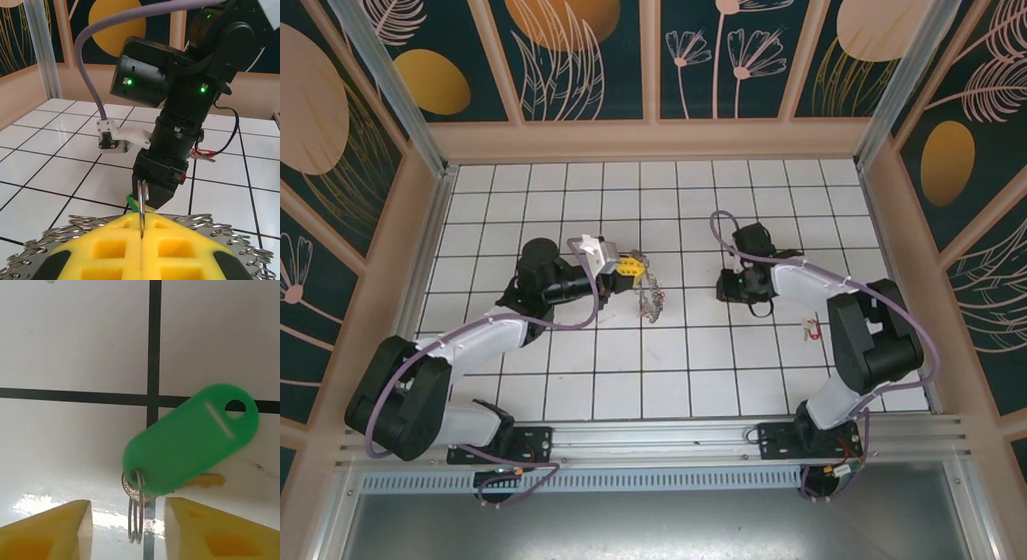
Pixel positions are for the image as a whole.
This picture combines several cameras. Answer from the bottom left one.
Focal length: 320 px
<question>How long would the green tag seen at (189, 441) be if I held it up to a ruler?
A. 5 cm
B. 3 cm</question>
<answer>A</answer>
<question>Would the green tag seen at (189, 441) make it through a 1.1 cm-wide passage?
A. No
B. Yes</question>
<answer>A</answer>
